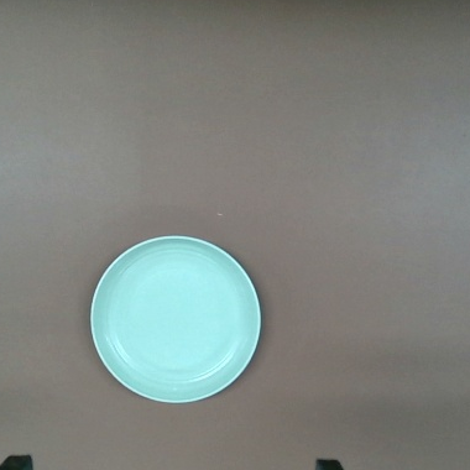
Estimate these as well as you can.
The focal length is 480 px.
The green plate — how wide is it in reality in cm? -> 20.0 cm.
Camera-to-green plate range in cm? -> 58.0 cm.
